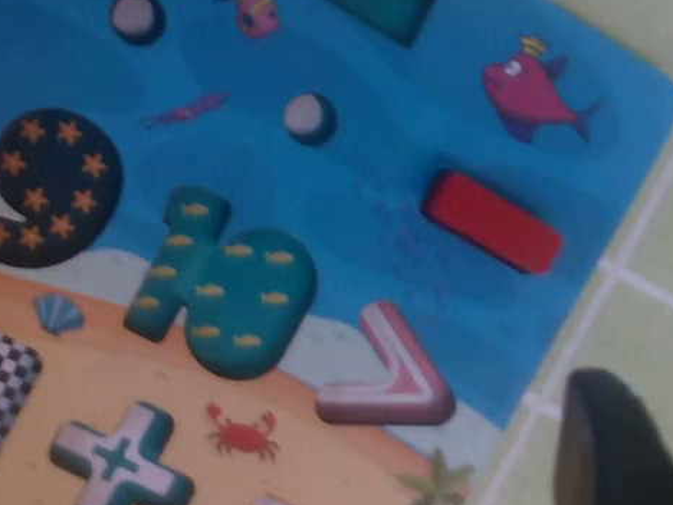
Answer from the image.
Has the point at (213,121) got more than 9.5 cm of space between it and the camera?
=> Yes.
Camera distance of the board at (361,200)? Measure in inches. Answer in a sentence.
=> The range from the camera to the board at (361,200) is 8.8 in.
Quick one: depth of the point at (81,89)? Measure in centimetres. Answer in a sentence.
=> Measured from the camera, the point at (81,89) is 21.5 cm away.
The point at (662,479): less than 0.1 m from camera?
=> Yes.
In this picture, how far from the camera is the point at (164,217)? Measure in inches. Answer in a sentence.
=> The z-distance from the camera to the point at (164,217) is 8.6 in.
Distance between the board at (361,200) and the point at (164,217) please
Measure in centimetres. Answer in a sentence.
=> Taking depth into account, the board at (361,200) and the point at (164,217) are 5.0 cm apart.
